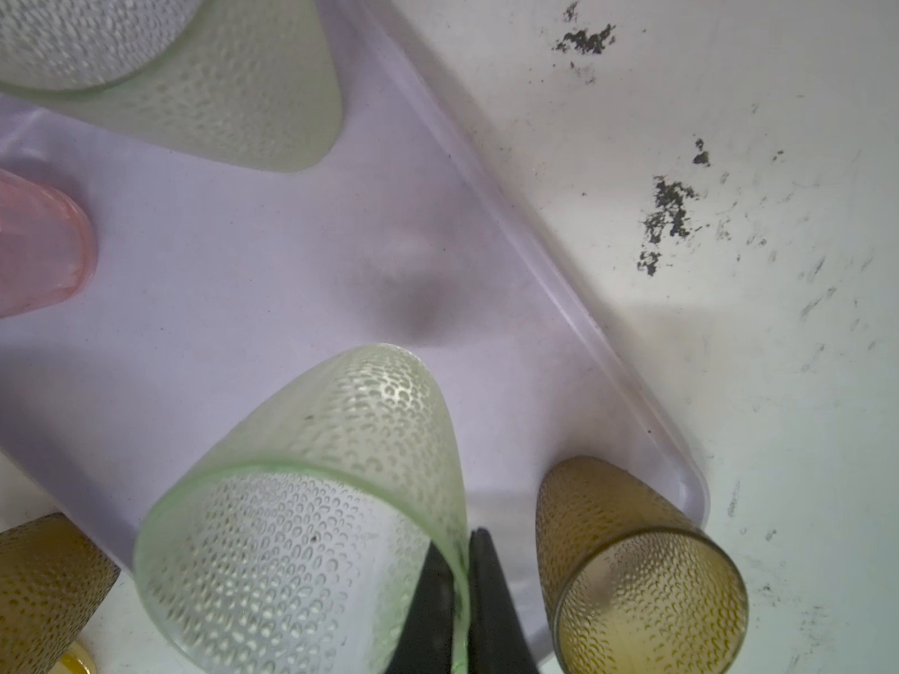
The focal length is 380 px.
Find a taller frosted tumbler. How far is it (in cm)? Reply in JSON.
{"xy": [210, 78], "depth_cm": 8.7}
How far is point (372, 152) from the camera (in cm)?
18.4
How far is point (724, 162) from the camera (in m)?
0.195
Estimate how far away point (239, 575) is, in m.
0.102
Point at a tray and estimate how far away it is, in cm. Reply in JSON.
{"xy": [258, 270], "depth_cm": 18.9}
